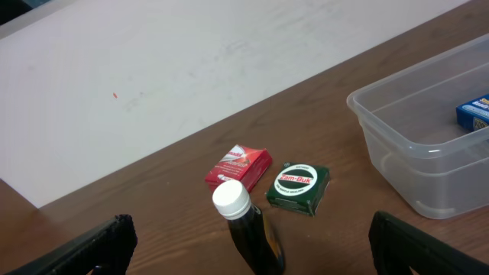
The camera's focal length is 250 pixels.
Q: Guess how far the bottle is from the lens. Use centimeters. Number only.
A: 22.3
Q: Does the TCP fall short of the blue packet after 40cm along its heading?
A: No.
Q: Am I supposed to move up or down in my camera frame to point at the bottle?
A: down
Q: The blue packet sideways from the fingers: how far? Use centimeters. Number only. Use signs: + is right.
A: +25.9
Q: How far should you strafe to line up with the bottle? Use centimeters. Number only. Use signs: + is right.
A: +1.1
